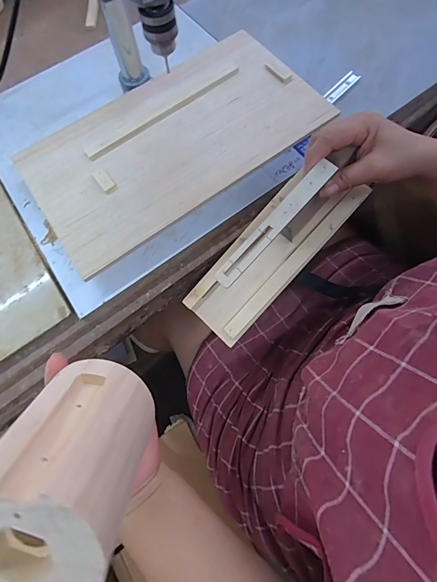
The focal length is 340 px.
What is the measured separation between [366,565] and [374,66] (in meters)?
0.559

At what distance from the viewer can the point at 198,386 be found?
1.649 feet

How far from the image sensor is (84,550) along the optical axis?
0.554ft

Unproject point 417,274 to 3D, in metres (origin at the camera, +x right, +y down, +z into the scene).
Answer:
(0.162, -0.016, 0.284)

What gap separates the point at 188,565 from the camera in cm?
27.1

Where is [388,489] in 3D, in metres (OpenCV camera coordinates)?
(0.079, 0.090, 0.177)

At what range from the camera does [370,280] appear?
503 mm

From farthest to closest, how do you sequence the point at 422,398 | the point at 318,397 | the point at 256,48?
the point at 256,48, the point at 318,397, the point at 422,398

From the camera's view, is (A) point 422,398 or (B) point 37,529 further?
(A) point 422,398

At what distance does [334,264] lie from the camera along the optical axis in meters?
0.539

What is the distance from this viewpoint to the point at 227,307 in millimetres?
397

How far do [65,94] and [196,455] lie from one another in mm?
584

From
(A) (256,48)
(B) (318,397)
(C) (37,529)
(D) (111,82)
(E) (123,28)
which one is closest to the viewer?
(C) (37,529)

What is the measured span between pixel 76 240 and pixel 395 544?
1.223 feet

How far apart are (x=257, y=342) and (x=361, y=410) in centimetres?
30.8

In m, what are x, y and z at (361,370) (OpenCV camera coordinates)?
(0.091, 0.048, 0.230)

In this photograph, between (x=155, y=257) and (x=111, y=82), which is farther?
(x=111, y=82)

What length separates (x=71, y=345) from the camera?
1.339ft

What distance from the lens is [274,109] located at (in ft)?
1.410

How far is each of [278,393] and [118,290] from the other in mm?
216

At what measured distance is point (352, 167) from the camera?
0.302 m

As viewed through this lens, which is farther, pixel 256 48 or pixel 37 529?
pixel 256 48

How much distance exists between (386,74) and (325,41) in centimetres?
11.9
